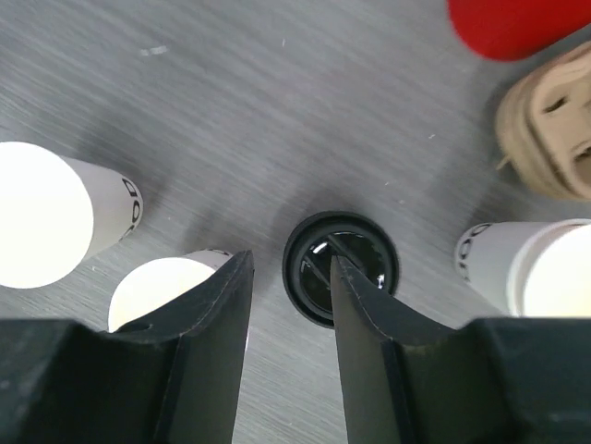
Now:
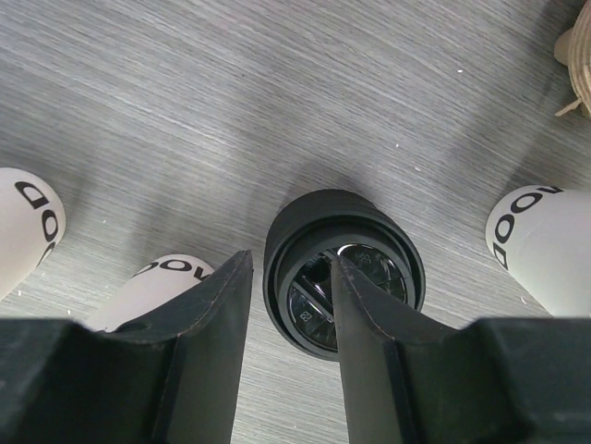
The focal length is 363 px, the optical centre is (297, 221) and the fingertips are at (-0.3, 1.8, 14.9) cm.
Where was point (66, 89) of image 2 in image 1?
[164, 125]
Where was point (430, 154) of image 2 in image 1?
[411, 193]
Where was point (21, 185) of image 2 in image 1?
[125, 180]
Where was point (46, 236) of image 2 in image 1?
[132, 217]
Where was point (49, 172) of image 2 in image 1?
[139, 179]
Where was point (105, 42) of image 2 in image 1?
[195, 97]
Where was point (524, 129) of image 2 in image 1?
[479, 181]
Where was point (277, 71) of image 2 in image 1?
[306, 126]
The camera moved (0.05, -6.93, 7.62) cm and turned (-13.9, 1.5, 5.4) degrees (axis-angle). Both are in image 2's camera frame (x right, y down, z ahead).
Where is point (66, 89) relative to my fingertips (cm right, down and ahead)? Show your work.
Same point in image 1: (164, 125)
Lens distortion: small
Without the rotation = (164, 125) rotated by (13.9, -1.5, -5.4) degrees = (126, 36)
Shift in x = 126 - 66 = 60 px
Pixels from centre = 126 - 297 = -171 px
Depth = (focal length · move right - pixels from centre · move ahead) / shift = (363 · 0.05 - (-171) · 7.62) / 60 = (18.15 - (-1303.02)) / 60 = 1321.17 / 60 = 22.0 cm
Right of the camera ≈ -14.2 cm
Down from the camera ≈ -8.1 cm
From the fingertips = (right, down, depth) - fingertips = (-14.2, -8.1, 22.0) - (-0.3, 1.8, 14.9) = (-13.9, -9.9, 7.1) cm
Would closing now pinch that exact spot? no
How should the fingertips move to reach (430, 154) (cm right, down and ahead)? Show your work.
Same point in image 1: (411, 193)
Lens distortion: small
Without the rotation = (411, 193) rotated by (13.9, -1.5, -5.4) degrees = (399, 91)
Shift in y = 91 - 154 = -63 px
Pixels from centre = 91 - 221 = -130 px
Depth = (focal length · move down - pixels from centre · move ahead) / shift = (363 · (-6.93) - (-130) · 7.62) / (-63) = (-2515.59 - (-990.6)) / (-63) = -1524.99 / (-63) = 24.2 cm
Right of the camera = (x - centre x) · depth / focal length = (430 - 297) · 24.2 / 363 = 8.9 cm
Down from the camera = (y - centre y) · depth / focal length = (154 - 221) · 24.2 / 363 = -4.5 cm
From the fingertips = (right, down, depth) - fingertips = (8.9, -4.5, 24.2) - (-0.3, 1.8, 14.9) = (9.2, -6.3, 9.3) cm
Would closing now pinch that exact spot? no
